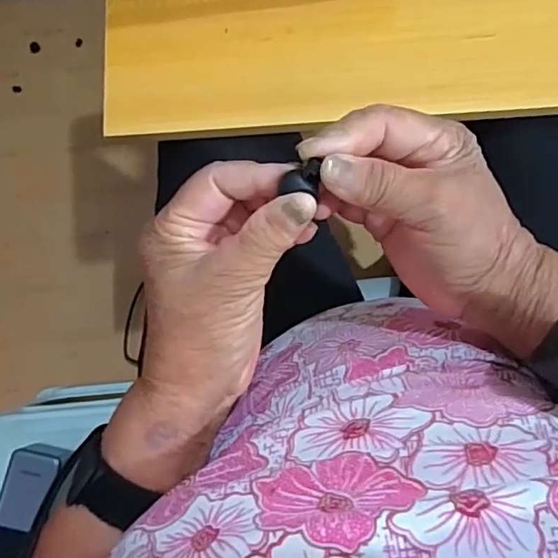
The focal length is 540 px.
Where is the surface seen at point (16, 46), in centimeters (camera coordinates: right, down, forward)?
(-48.8, -43.6, 97.4)

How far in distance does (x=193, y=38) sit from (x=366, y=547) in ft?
1.27

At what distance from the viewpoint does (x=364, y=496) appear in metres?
0.21

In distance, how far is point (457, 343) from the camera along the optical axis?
11.42 inches

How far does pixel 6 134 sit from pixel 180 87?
2.258 feet

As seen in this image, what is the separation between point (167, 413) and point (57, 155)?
859 millimetres

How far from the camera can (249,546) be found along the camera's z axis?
0.20 metres

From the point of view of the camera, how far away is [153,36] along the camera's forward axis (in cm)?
42.8

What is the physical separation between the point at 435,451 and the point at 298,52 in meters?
0.34

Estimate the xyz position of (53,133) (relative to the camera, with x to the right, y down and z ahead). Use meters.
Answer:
(-0.419, -0.274, 0.982)

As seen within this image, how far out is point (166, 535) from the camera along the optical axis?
0.21 metres

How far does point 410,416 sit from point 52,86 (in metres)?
0.99

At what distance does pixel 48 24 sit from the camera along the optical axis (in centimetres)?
99.8

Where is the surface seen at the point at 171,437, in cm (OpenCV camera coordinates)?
(-5.0, 7.2, 25.6)

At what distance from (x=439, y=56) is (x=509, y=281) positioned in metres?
0.27

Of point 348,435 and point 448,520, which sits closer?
point 448,520

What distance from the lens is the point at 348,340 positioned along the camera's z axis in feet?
1.04

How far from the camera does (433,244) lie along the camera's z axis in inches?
9.71

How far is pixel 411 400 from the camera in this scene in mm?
249
